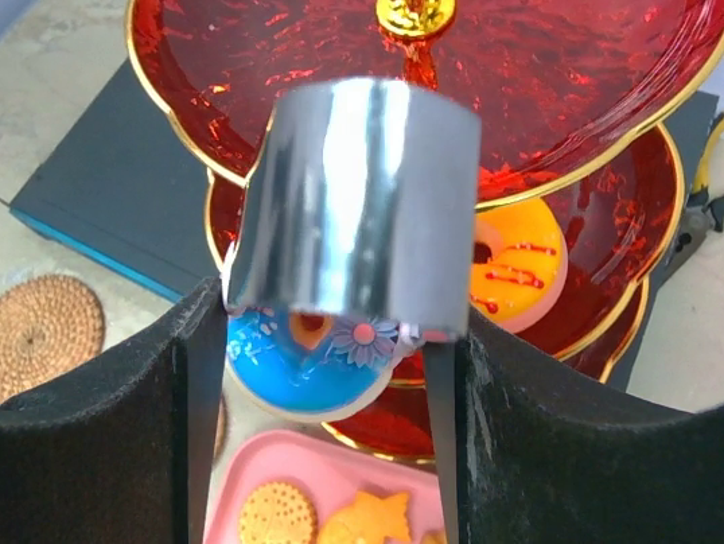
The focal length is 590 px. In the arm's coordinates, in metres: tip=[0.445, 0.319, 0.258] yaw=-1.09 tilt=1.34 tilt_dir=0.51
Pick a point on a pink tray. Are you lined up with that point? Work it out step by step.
Pink tray: at (330, 470)
Going straight down, the gripper lands at: (324, 290)
Gap right in the picture ≈ -0.035 m
Gap up in the picture ≈ -0.030 m
Picture right, in the arm's axes = (cos(yaw), sin(yaw)) = (cos(-1.09), sin(-1.09)) = (0.462, -0.887)
Picture up, in the arm's axes = (-sin(yaw), cos(yaw)) = (0.887, 0.462)
Move = gap right × picture right + gap up × picture up = -0.035 × (0.462, -0.887) + (-0.030) × (0.887, 0.462) = (-0.043, 0.017) m
Target = tip + move = (0.445, 0.319) + (-0.043, 0.017) = (0.402, 0.336) m
Distance to move = √((-0.043)² + 0.017²) = 0.046 m
Lined up (within 0.02 m)? 0.046 ≥ 0.02, so no
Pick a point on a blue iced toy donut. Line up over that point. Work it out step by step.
Blue iced toy donut: at (310, 362)
Going straight down, the gripper lands at: (324, 290)
Gap right in the picture ≈ -0.010 m
Gap up in the picture ≈ -0.009 m
Picture right, in the arm's axes = (cos(yaw), sin(yaw)) = (cos(-1.09), sin(-1.09)) = (0.462, -0.887)
Picture up, in the arm's axes = (-sin(yaw), cos(yaw)) = (0.887, 0.462)
Move = gap right × picture right + gap up × picture up = -0.010 × (0.462, -0.887) + (-0.009) × (0.887, 0.462) = (-0.013, 0.005) m
Target = tip + move = (0.445, 0.319) + (-0.013, 0.005) = (0.432, 0.324) m
Distance to move = √((-0.013)² + 0.005²) = 0.014 m
Lined up before moving (within 0.02 m)? 0.014 < 0.02, so yes
